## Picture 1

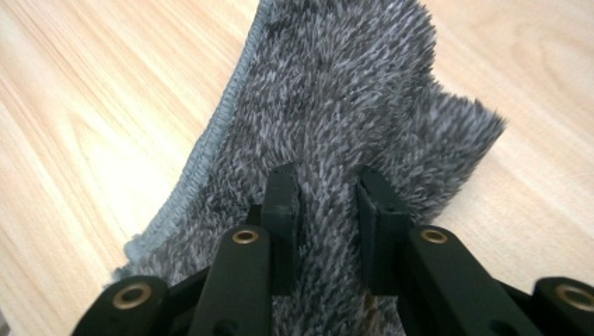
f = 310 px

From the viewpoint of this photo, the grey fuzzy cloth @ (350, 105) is 9.8 cm away.
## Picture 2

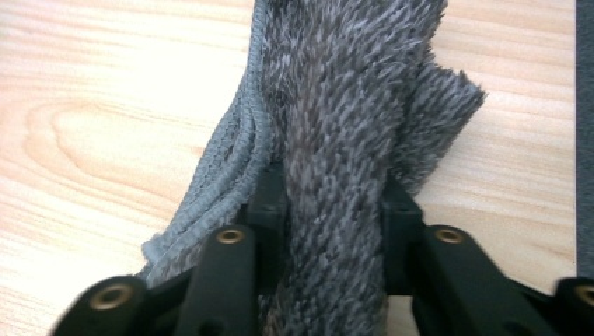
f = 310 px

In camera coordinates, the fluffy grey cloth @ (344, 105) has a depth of 7.6 cm.
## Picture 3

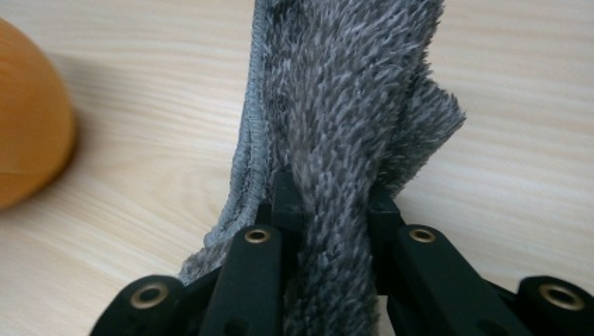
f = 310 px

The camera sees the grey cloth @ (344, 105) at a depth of 7.8 cm.
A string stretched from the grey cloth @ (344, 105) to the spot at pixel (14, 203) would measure 24.8 cm.
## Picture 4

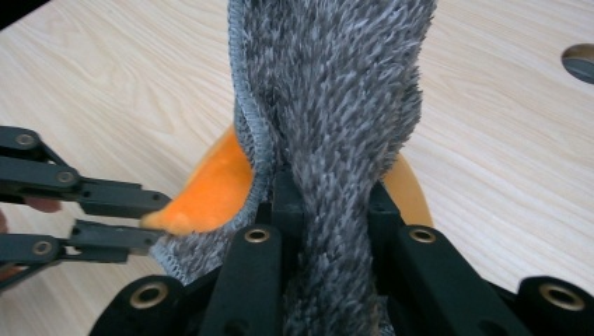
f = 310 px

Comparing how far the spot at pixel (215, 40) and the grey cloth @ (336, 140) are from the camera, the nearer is the grey cloth @ (336, 140).
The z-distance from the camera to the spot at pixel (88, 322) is 20.7 cm.
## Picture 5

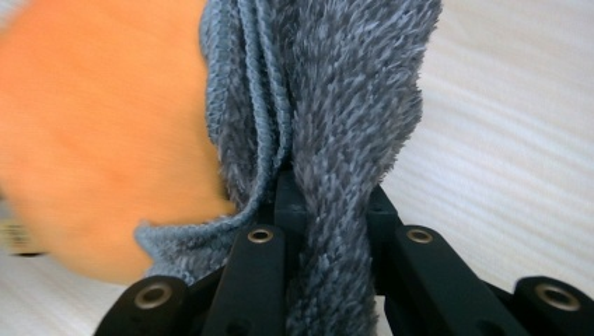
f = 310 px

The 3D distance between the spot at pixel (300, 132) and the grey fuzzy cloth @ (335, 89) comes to 1.5 cm.
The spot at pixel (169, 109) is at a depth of 12.0 cm.
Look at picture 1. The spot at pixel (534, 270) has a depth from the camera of 11.7 cm.
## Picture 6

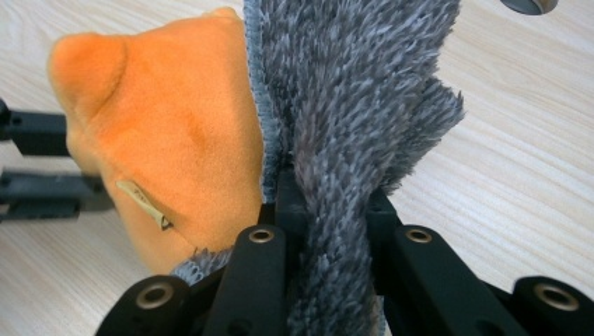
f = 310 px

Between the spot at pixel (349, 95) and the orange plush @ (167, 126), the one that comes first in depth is the spot at pixel (349, 95).
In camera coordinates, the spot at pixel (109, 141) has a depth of 12.4 cm.
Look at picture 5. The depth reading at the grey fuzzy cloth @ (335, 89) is 7.8 cm.
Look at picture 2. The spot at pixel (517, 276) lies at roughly 10.4 cm from the camera.
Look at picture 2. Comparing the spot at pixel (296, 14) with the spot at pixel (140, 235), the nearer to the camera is the spot at pixel (296, 14).
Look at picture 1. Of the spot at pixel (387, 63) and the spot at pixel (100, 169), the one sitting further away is the spot at pixel (100, 169).
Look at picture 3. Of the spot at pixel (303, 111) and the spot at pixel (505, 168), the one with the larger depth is the spot at pixel (505, 168).
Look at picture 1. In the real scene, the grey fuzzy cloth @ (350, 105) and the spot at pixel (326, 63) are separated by 2.4 cm, point to point.
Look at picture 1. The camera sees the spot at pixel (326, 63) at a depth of 11.2 cm.
